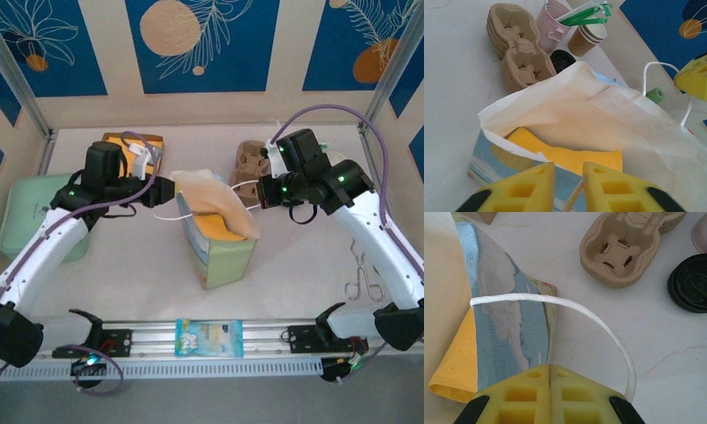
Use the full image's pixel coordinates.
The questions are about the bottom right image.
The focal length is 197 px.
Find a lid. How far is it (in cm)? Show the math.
Pixel: (688, 282)
Edge pixels: (686, 259), (686, 310)
Span in the image = 310 - 259 = 51 px
Actual span: about 8.0 cm
Distance = focal length * actual span / span in the image = 197 * 8.0 / 51 = 30.9 cm
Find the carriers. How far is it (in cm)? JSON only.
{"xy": [622, 235], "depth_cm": 32.4}
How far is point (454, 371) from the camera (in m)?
0.227
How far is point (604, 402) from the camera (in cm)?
6.0
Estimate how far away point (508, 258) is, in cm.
18.4
